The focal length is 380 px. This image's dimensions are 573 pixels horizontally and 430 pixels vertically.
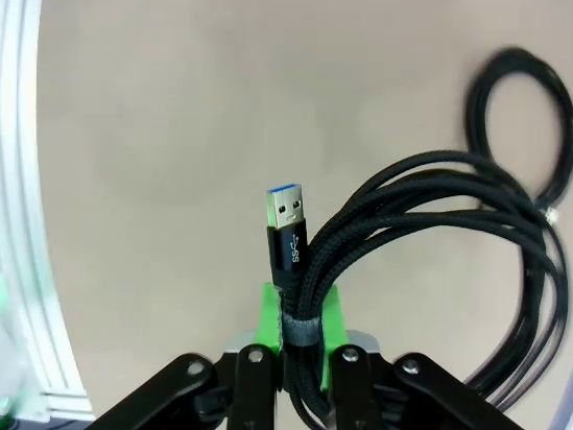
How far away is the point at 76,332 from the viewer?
0.895 feet

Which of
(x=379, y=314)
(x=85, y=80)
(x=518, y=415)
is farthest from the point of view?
(x=518, y=415)

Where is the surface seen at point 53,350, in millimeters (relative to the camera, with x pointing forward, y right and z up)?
(416, -313, -181)

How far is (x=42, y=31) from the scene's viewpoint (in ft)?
0.733

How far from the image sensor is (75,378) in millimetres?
430

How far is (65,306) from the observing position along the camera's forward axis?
26.7cm

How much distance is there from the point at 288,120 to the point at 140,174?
0.377 ft

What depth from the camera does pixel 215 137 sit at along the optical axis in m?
0.262

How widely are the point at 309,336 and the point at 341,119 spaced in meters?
0.182

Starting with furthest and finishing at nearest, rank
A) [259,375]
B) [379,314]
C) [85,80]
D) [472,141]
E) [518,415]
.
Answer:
[518,415]
[379,314]
[472,141]
[85,80]
[259,375]

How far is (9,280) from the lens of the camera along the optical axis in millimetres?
387

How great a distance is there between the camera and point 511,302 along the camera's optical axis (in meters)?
0.334

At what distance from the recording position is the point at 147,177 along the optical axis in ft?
0.854

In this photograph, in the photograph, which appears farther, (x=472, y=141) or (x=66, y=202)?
(x=472, y=141)

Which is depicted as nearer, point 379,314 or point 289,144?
point 289,144

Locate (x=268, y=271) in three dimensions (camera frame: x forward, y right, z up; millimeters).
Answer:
(287, -14, -44)

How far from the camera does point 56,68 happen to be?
23.2 centimetres

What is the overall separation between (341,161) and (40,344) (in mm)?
453

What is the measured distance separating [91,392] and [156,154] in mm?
224

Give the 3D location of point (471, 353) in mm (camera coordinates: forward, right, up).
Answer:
(337, 190, -142)

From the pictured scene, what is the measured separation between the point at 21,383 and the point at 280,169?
1.558 ft

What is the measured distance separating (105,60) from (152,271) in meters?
0.164

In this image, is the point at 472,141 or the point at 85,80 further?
the point at 472,141
